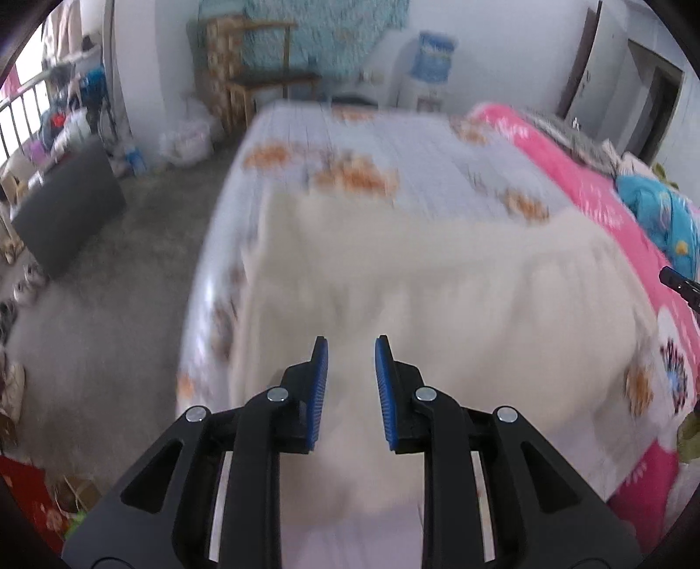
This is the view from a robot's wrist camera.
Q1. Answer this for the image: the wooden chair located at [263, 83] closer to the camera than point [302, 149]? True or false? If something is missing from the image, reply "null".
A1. false

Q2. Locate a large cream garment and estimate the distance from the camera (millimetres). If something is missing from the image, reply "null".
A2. [438, 298], 179 millimeters

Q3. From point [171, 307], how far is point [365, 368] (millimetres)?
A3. ~763 millimeters

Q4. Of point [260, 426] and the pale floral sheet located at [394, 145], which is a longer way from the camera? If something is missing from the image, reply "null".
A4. the pale floral sheet located at [394, 145]

